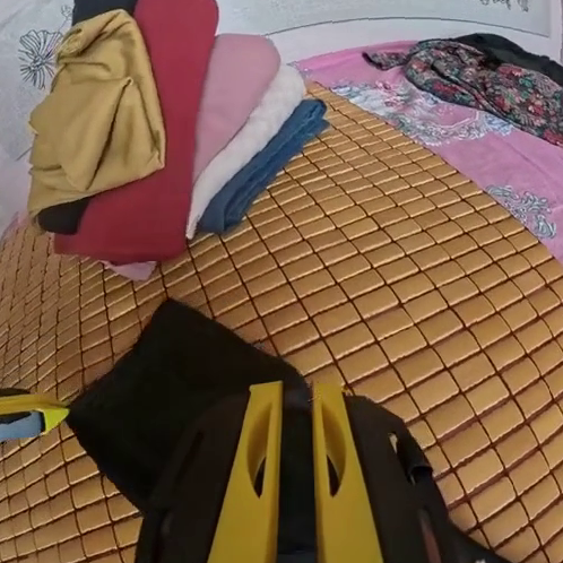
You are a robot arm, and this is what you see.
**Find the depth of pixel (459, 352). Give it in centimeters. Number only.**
27.5

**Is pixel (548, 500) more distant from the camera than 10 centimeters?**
Yes.

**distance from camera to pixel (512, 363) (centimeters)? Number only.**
25.7

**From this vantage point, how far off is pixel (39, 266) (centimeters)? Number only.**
54.3

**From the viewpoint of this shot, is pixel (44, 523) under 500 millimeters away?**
Yes.

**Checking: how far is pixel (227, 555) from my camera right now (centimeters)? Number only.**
4.7

